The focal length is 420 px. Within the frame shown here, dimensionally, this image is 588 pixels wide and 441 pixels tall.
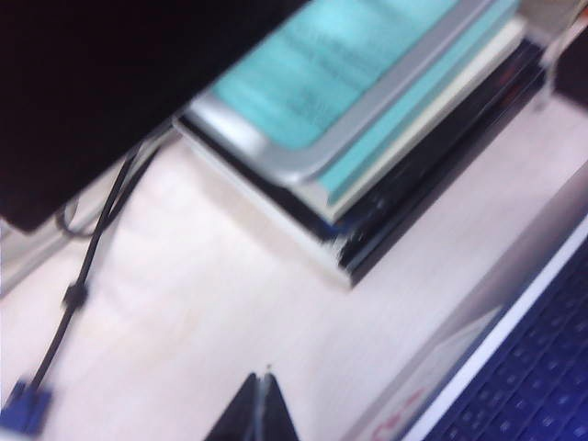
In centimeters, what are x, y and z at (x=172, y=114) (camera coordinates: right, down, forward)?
(-6.2, -5.1, 19.9)

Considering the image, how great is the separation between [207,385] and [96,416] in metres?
0.086

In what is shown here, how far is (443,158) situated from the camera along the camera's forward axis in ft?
1.178

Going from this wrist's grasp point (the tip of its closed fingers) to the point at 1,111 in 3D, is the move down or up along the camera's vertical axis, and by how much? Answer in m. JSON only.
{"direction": "up", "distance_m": 0.074}

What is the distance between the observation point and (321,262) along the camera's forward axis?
35.2 cm

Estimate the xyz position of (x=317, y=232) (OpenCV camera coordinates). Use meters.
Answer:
(0.012, 0.009, 0.317)

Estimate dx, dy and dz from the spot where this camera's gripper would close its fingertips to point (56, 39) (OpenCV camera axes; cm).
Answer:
(-7.1, -9.7, 4.1)

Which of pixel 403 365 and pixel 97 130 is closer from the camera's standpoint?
pixel 97 130

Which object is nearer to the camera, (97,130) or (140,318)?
(97,130)

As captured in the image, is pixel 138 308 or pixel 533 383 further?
pixel 138 308

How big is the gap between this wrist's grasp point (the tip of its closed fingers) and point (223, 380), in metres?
0.250

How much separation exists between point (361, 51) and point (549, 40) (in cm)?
21.0

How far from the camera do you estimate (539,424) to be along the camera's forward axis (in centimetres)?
28.7

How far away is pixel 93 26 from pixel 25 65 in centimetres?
2.6

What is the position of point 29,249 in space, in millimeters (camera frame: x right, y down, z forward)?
(-245, 25, 378)

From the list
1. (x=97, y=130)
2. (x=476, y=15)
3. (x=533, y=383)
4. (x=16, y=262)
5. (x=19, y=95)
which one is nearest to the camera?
(x=19, y=95)

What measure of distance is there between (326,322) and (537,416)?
0.160m

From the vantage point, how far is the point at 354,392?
31.5cm

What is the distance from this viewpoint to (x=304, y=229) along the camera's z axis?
1.048 feet

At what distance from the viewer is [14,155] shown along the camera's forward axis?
152mm

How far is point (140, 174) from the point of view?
1.329 feet

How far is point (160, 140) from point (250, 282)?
177 mm

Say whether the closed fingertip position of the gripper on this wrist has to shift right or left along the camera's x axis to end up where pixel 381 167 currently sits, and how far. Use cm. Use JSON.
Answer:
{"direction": "right", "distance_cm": 7.1}

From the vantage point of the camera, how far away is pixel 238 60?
0.211 m

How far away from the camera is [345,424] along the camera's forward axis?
30.6 cm

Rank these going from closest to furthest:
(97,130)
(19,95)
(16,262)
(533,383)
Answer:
(19,95)
(97,130)
(533,383)
(16,262)

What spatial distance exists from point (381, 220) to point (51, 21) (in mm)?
253
